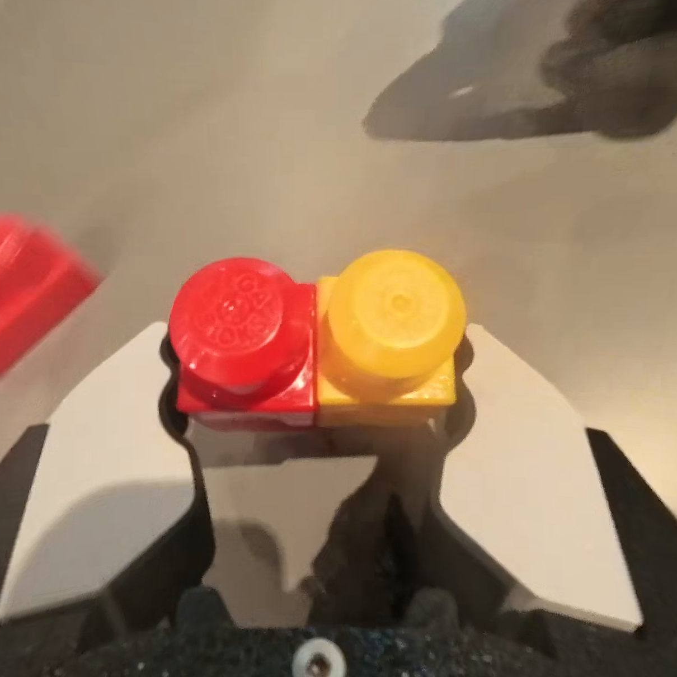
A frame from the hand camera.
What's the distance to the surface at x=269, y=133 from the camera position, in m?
I'd say 0.22 m.
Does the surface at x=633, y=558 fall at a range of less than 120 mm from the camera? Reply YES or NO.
YES
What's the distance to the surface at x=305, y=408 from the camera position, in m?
About 0.10 m from the camera.
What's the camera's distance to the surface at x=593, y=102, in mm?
About 199 mm from the camera.
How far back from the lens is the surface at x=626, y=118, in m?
That's 0.19 m.
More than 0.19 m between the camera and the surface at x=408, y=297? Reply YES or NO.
NO
